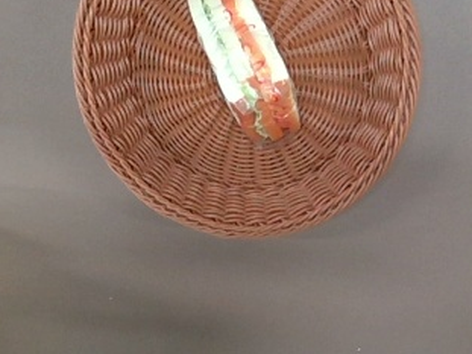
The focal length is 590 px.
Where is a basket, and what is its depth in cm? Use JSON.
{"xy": [138, 94], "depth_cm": 54.9}
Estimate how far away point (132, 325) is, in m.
0.65
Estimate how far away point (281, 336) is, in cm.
64.4
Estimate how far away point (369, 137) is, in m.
0.53
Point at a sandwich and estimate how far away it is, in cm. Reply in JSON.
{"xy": [243, 55], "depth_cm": 44.3}
